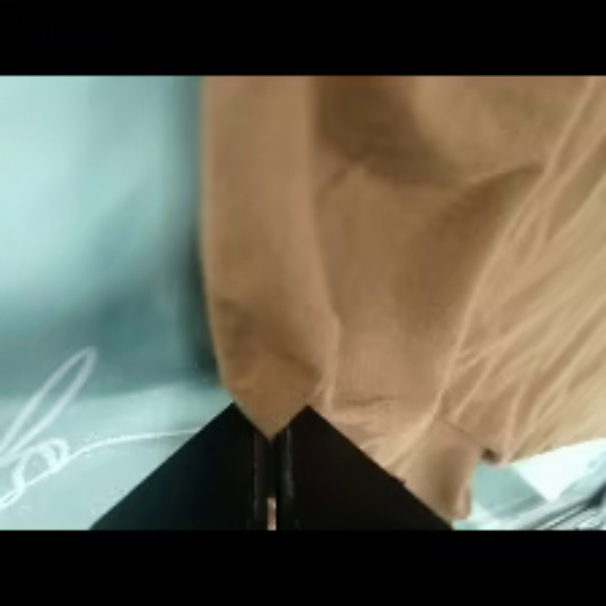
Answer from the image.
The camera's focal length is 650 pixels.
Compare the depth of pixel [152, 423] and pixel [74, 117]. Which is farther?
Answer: Pixel [152, 423]
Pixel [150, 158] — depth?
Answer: 116 mm
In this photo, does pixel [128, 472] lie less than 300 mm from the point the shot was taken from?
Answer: Yes
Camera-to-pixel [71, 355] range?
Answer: 134 mm
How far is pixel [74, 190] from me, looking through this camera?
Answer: 112 mm
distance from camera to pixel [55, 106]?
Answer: 102 mm
